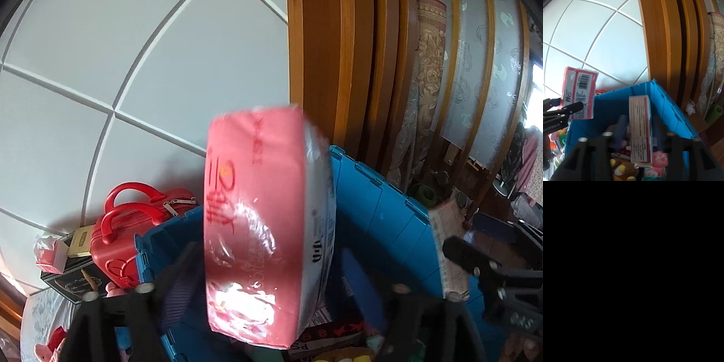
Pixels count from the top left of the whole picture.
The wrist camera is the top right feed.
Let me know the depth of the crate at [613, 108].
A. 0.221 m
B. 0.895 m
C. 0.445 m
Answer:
C
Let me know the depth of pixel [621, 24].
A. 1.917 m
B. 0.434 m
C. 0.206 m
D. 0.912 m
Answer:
B
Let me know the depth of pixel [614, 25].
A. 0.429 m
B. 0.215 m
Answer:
A
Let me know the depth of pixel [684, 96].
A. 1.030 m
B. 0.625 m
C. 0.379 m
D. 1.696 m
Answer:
B
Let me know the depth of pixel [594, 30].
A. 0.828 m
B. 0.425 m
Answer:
B
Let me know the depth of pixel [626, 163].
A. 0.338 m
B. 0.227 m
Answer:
B
